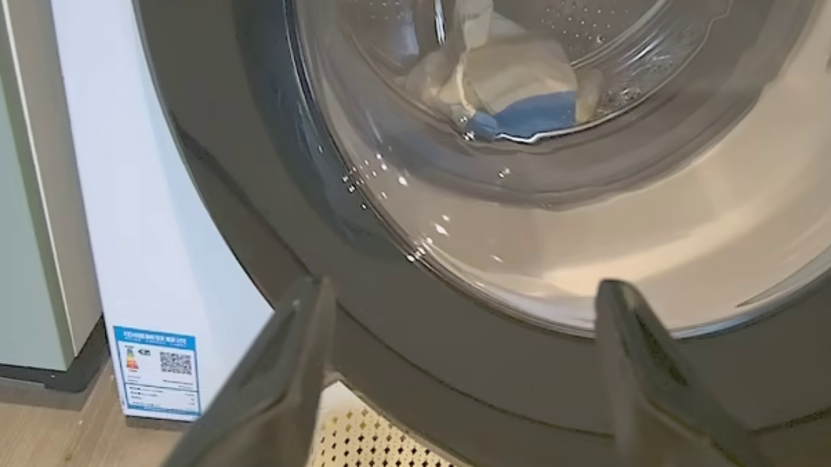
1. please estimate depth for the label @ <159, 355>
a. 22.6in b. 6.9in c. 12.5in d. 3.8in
a
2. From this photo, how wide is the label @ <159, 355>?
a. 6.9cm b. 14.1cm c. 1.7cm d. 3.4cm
a
